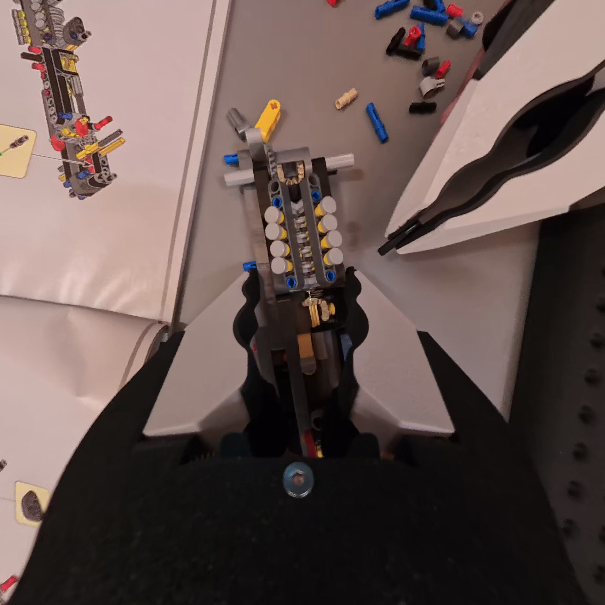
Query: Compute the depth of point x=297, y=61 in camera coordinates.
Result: 16.0 cm.
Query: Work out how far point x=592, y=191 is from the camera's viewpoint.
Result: 9.4 cm.
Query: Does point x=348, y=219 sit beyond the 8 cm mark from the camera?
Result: Yes.
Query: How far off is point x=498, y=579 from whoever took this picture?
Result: 3.9 cm.
